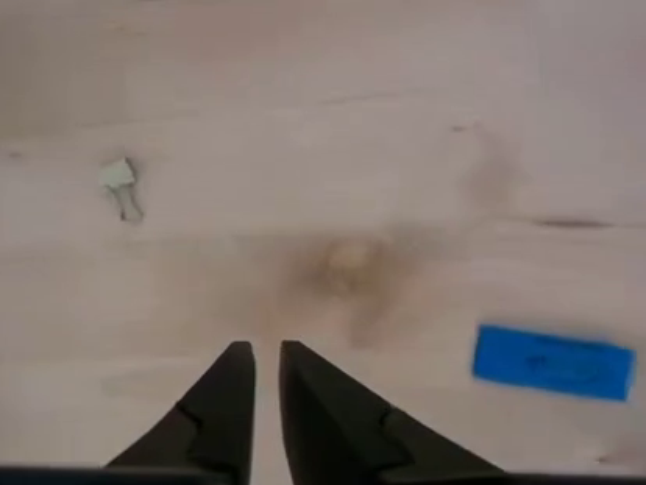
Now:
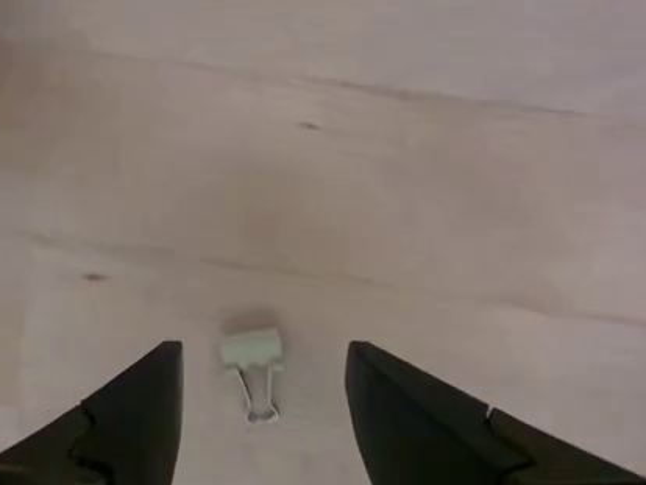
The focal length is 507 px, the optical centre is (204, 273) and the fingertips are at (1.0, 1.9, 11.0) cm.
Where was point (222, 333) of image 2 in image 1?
[99, 166]
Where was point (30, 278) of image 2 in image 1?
out of view
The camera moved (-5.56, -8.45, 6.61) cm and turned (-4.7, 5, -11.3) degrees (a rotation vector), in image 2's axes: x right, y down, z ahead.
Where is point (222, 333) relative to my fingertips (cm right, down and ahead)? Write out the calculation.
Match in image 1: (99, 166)
Lens distortion: small
With the camera's turn undone = (99, 166) rotated by (4.7, -5, 11.3) degrees = (78, 95)
Disparity in y = 95 - 333 = -238 px
Pixels from centre = 95 - 273 = -178 px
Depth = (focal length * move down - pixels from centre * move ahead) / disparity = (507 * (-8.45) - (-178) * 6.61) / (-238) = (-4284.15 - (-1176.58)) / (-238) = -3107.57 / (-238) = 13.1 cm
Right of the camera = (x - centre x) * depth / focal length = (222 - 204) * 13.1 / 507 = 0.5 cm
Down from the camera = (y - centre y) * depth / focal length = (333 - 273) * 13.1 / 507 = 1.6 cm
Offset = (right, down, depth) - fingertips = (0.5, 1.6, 13.1) - (1.0, 1.9, 11.0) = (-0.5, -0.3, 2.1) cm
Between the fingers? no
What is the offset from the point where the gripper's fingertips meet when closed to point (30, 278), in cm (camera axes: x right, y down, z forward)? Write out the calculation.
Match in image 1: out of view, so can't triangulate
Depth by eye ~ 13.4 cm
Right of the camera = (x - centre x) * depth / focal length = (30 - 204) * 13.4 / 507 = -4.6 cm
Down from the camera = (y - centre y) * depth / focal length = (278 - 273) * 13.4 / 507 = 0.1 cm
Offset = (right, down, depth) - fingertips = (-4.6, 0.1, 13.4) - (1.0, 1.9, 11.0) = (-5.6, -1.8, 2.4) cm
Between the fingers? no
